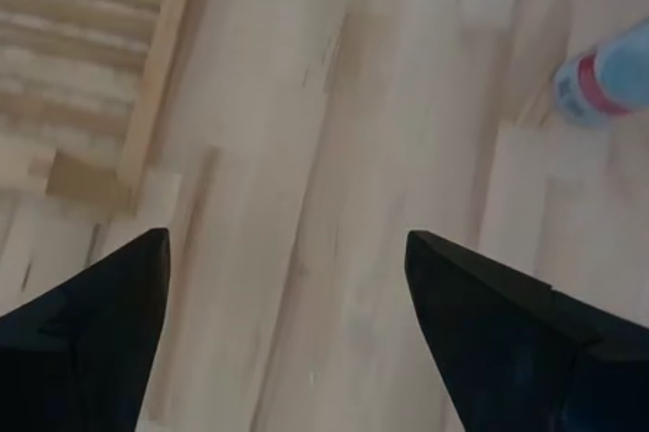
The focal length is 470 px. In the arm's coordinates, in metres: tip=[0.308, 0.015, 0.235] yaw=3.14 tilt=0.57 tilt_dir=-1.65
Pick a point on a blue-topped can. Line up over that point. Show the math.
Blue-topped can: at (646, 69)
Spot straight below the gripper: (257, 273)
Gap right in the picture ≈ 0.247 m
Gap up in the picture ≈ 0.125 m
Picture right, in the arm's axes = (cos(yaw), sin(yaw)) = (cos(3.14), sin(3.14)) = (-1.000, 0.002)
Picture up, in the arm's axes = (-sin(yaw), cos(yaw)) = (-0.002, -1.000)
Move = gap right * picture right + gap up * picture up = 0.247 * (-1.000, 0.002) + 0.125 * (-0.002, -1.000) = (-0.247, -0.125) m
Target = tip + move = (0.308, 0.015) + (-0.247, -0.125) = (0.061, -0.110) m
Length of the move = sqrt((-0.247)^2 + (-0.125)^2) = 0.277 m
Lined up to begin with (within 0.02 m)? 0.277 >= 0.02, so no
